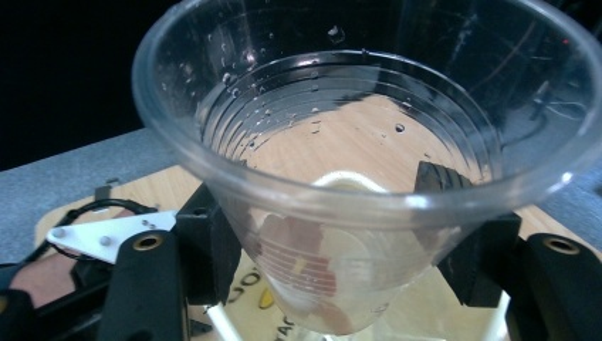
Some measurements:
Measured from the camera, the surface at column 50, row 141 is 139.3 cm away.
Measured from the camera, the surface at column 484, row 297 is 7.5 cm away.
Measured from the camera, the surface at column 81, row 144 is 145.6 cm away.
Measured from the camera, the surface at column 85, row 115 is 137.0 cm away.
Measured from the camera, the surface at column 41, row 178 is 137.8 cm away.
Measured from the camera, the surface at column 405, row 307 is 31.5 cm away.
